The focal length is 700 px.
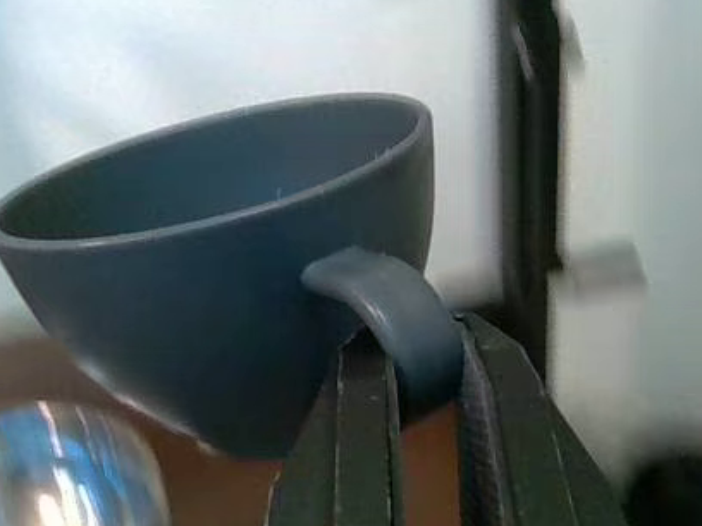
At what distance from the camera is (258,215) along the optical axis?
4.04 inches

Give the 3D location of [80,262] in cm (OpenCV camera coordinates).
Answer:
(-4.1, 0.0, 10.6)

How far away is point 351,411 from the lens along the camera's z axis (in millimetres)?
80

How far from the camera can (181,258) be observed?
4.07 inches

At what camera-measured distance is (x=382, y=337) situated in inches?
3.56

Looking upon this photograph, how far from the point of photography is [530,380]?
86 millimetres

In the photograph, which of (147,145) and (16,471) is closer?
(147,145)

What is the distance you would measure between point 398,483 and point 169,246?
0.167ft

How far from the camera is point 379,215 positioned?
0.115m

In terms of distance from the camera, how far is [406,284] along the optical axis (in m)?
0.095

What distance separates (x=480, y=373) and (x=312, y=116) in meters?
0.123

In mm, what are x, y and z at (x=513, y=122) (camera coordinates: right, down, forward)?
(177, -153, 758)

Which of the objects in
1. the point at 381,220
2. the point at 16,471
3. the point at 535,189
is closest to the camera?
the point at 381,220

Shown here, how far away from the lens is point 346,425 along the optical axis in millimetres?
78

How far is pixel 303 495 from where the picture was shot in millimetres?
71

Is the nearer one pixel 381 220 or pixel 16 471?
pixel 381 220

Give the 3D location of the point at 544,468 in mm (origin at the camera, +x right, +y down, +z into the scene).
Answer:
(20, 22, 74)

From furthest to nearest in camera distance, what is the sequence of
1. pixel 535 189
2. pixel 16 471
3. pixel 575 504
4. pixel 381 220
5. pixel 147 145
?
pixel 535 189, pixel 16 471, pixel 147 145, pixel 381 220, pixel 575 504

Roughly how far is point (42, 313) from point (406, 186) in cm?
6.7

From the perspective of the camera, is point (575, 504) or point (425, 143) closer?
point (575, 504)

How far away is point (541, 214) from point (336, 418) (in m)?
0.740

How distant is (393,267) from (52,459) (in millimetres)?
257
